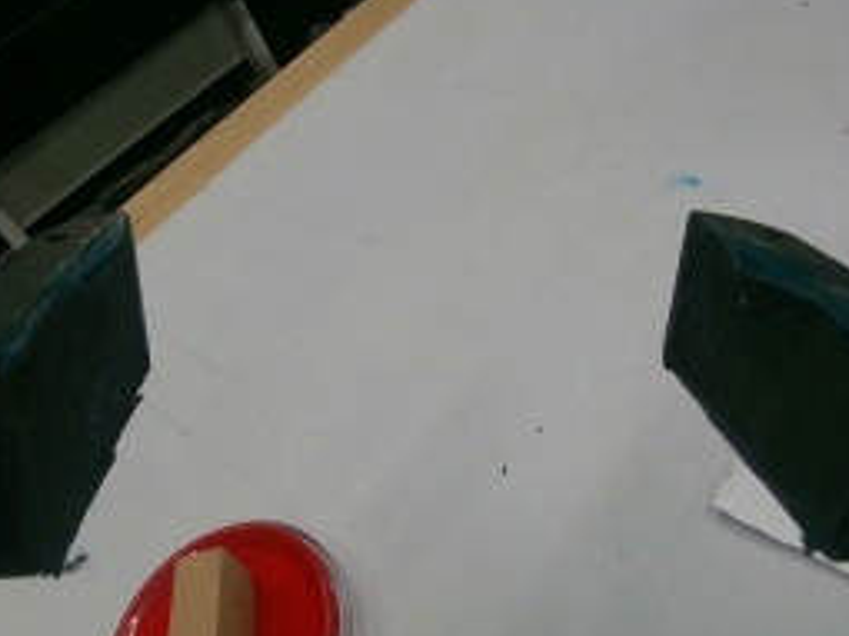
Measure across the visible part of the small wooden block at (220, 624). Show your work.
True size ≈ 2.4 cm
Endpoints: (168, 624), (254, 624)
Size in pixels = 254 - 168 = 86 px
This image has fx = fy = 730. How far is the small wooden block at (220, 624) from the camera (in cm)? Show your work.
Depth = focal length · true size / size in pixels = 730 · 2.4 / 86 = 20.4 cm
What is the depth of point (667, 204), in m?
0.283
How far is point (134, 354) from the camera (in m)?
0.104
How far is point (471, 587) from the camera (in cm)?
20.8
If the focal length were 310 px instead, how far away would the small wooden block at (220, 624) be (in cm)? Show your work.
Depth = focal length · true size / size in pixels = 310 · 2.4 / 86 = 8.7 cm
